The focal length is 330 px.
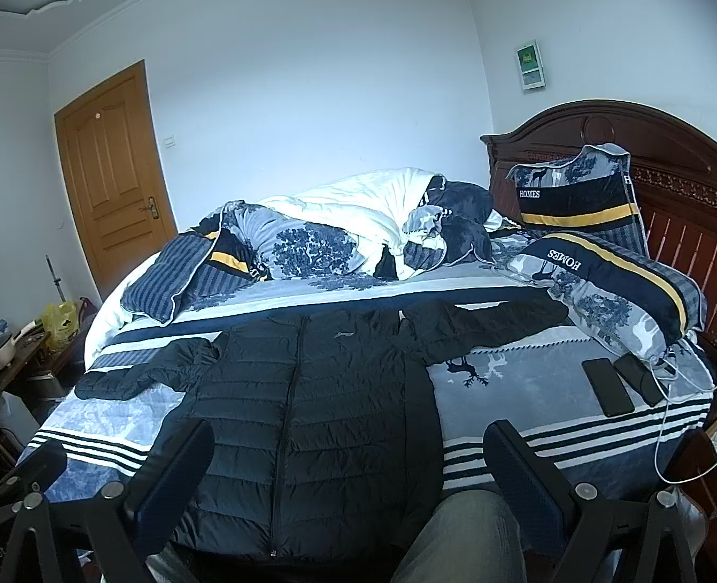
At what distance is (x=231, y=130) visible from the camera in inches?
76.94

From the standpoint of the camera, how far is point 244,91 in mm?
1859

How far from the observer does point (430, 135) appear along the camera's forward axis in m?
2.089

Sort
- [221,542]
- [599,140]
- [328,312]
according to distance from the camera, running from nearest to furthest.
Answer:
1. [221,542]
2. [328,312]
3. [599,140]

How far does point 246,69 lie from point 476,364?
229.4 cm

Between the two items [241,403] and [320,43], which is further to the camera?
[320,43]

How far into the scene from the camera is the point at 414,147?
6.949ft

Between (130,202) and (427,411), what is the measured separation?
8.425 feet

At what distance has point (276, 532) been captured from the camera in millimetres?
342

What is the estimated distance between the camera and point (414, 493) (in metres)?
0.384

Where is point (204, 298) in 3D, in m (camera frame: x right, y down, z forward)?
(-0.604, 0.020, 1.187)

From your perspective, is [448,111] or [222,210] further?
[448,111]

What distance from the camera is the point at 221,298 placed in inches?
45.75

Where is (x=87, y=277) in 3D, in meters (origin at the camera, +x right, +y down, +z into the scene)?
(-2.394, -0.200, 2.171)

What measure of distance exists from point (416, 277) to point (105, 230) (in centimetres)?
251.6

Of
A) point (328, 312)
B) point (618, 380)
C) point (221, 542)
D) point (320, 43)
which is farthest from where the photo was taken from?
point (320, 43)

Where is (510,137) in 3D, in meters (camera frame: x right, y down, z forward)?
(0.971, -1.003, 1.776)

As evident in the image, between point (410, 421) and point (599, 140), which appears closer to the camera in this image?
point (410, 421)

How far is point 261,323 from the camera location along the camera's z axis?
2.695 feet

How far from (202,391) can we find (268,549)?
38.0cm

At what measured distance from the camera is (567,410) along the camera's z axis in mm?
477

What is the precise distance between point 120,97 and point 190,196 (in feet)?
3.598

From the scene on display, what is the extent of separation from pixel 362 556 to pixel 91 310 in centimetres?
298.5
